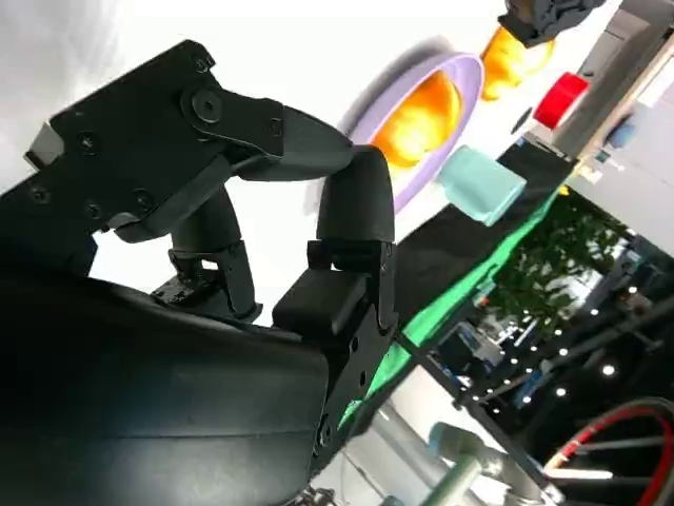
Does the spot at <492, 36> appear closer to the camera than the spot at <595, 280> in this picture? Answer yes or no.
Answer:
yes
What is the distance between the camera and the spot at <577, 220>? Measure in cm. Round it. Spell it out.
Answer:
three hundred eighty-five centimetres
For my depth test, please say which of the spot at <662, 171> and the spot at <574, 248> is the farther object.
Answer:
the spot at <574, 248>
